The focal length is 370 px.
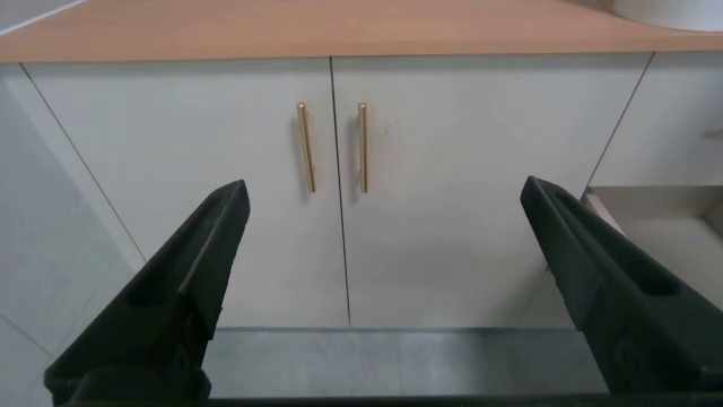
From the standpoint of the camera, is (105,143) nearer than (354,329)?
Yes

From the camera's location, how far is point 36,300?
0.56 m

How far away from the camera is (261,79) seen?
487mm

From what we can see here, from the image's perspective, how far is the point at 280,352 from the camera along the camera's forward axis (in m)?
1.02

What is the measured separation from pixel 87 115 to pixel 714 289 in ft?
3.58

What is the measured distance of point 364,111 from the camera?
49.2cm

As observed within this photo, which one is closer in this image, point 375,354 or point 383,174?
point 383,174

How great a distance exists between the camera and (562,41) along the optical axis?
1.469 ft

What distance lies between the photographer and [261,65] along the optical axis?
0.47m

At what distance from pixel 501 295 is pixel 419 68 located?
1.876 feet

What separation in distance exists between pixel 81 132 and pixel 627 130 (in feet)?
2.67

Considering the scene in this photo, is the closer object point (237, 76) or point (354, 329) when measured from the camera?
point (237, 76)

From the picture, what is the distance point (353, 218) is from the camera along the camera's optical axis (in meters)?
0.67

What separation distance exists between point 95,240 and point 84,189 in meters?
0.10

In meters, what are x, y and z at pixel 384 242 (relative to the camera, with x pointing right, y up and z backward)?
(0.047, -0.062, -0.712)

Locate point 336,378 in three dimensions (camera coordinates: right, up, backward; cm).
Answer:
(-6.3, -44.0, -96.7)

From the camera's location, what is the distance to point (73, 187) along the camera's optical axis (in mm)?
616

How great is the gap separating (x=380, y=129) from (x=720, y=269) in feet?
2.38

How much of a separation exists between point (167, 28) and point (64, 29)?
6.18 inches

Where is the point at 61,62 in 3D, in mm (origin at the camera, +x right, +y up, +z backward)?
(-390, 193, -476)

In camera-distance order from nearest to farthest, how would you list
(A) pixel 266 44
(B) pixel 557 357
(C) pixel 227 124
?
1. (A) pixel 266 44
2. (C) pixel 227 124
3. (B) pixel 557 357

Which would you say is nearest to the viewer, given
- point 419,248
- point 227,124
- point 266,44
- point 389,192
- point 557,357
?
point 266,44

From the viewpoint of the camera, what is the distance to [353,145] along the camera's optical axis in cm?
56.0
